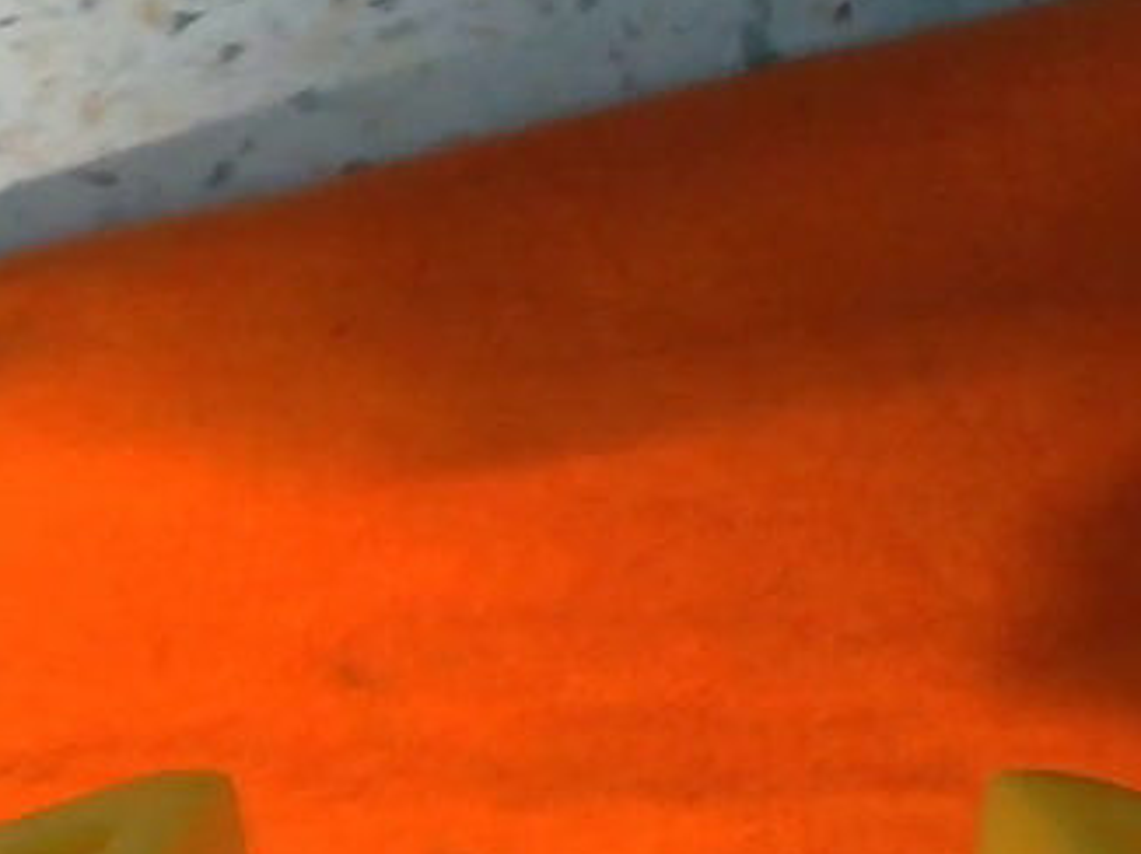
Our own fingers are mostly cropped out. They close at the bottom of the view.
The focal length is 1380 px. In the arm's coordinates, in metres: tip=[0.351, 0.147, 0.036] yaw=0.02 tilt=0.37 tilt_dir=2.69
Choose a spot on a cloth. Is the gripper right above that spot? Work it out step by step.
Cloth: at (617, 530)
Spot straight below the gripper: (703, 657)
Gap right in the picture ≈ -0.007 m
Gap up in the picture ≈ 0.011 m
Picture right, in the arm's axes = (cos(yaw), sin(yaw)) = (cos(0.02), sin(0.02)) = (1.000, 0.020)
Picture up, in the arm's axes = (-sin(yaw), cos(yaw)) = (-0.020, 1.000)
Move = gap right × picture right + gap up × picture up = -0.007 × (1.000, 0.020) + 0.011 × (-0.020, 1.000) = (-0.007, 0.011) m
Target = tip + move = (0.351, 0.147) + (-0.007, 0.011) = (0.344, 0.158) m
Distance to move = √((-0.007)² + 0.011²) = 0.013 m
Lined up (within 0.02 m)? 0.013 < 0.02, so yes
